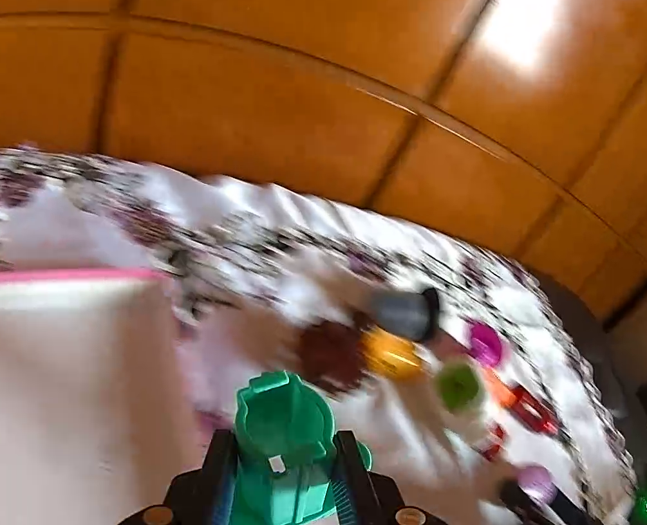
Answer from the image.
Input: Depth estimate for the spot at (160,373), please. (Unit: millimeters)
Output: 222 mm
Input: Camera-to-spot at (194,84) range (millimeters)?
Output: 400 mm
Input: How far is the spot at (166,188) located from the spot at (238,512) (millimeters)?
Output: 341 mm
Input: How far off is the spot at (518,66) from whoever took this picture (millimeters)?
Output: 472 mm
